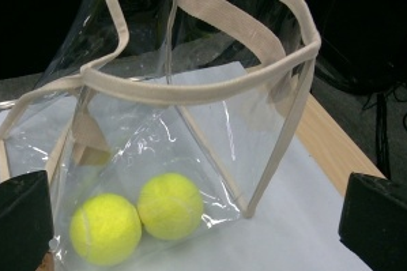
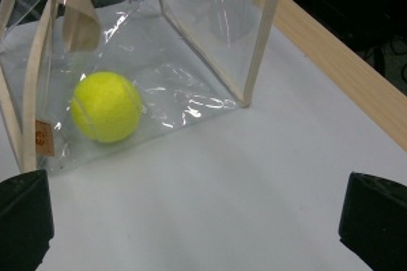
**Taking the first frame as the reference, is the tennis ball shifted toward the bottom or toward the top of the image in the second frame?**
toward the top

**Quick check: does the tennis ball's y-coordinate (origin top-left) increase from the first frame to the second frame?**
no

